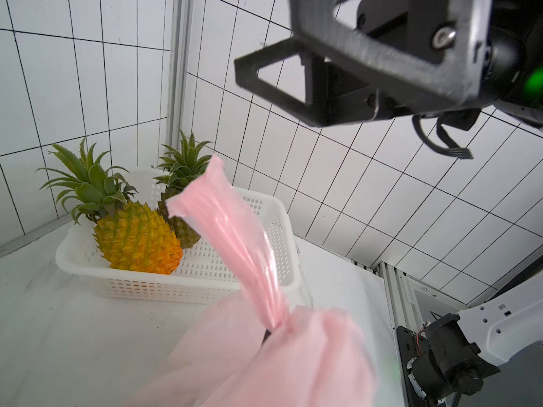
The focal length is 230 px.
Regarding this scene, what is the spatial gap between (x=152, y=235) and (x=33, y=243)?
230mm

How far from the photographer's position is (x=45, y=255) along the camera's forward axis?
0.38 meters

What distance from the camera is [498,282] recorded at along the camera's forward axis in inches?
23.28

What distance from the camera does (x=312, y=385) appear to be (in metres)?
0.08

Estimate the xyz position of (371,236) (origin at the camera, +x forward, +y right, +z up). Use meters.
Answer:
(0.646, 0.283, -0.089)

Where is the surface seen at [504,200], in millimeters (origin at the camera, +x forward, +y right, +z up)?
(513, 527, 6)

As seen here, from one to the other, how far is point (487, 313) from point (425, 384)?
0.16 m

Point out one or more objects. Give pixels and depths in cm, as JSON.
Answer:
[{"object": "white basket", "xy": [185, 285], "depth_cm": 32.3}]

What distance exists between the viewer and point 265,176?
26.37 inches

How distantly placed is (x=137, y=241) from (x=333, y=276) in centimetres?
43.5

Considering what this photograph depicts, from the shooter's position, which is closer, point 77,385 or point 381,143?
point 77,385

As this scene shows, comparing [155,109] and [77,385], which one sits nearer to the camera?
[77,385]

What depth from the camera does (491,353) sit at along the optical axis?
0.32m

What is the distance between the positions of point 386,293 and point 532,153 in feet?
1.35

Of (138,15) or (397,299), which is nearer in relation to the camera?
(138,15)

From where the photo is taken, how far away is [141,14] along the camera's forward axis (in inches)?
18.29

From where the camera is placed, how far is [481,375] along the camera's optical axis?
1.120ft

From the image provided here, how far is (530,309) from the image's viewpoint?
0.974 feet
